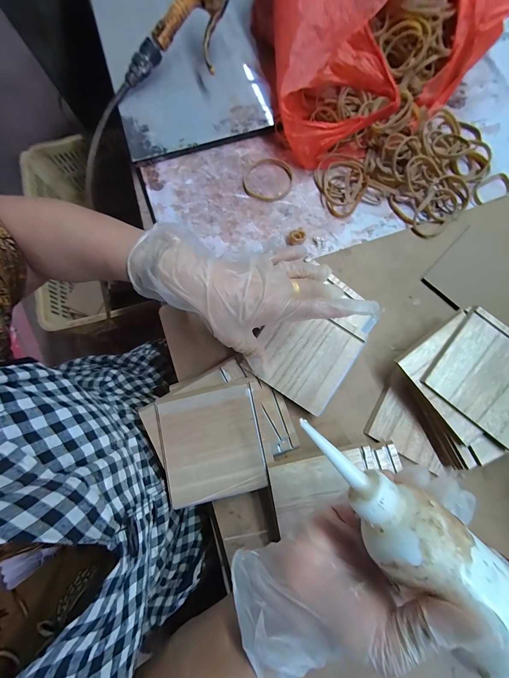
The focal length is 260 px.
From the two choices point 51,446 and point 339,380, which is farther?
point 339,380

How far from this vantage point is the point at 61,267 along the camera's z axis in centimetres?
24.2

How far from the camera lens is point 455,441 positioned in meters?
0.27

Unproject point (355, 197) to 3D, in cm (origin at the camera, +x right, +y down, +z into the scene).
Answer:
(13.5, -19.0, 34.6)

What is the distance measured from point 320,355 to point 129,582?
9.81 inches

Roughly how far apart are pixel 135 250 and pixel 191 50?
37.4cm

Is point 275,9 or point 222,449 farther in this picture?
point 275,9

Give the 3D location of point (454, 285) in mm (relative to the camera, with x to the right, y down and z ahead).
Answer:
(254, -68, 325)

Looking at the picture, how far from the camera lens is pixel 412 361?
0.27 m

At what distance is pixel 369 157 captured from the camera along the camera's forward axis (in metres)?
0.35

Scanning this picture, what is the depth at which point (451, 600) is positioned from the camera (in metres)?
0.14

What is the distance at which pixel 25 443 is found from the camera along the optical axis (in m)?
0.17

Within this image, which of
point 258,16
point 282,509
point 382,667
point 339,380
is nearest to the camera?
point 382,667

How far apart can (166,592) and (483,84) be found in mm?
809

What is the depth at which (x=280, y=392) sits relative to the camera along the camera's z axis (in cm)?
28.8

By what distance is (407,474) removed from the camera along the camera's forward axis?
0.19 m

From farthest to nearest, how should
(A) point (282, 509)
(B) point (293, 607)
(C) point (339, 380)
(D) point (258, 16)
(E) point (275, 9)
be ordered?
(D) point (258, 16) → (E) point (275, 9) → (C) point (339, 380) → (A) point (282, 509) → (B) point (293, 607)

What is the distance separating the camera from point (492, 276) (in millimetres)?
326

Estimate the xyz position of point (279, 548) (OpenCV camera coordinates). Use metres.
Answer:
(0.019, 0.159, 0.195)

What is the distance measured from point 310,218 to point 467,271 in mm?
211

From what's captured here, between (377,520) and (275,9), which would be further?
(275,9)

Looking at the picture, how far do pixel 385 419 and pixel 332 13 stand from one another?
1.584 feet

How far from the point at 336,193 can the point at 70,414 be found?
1.279 feet
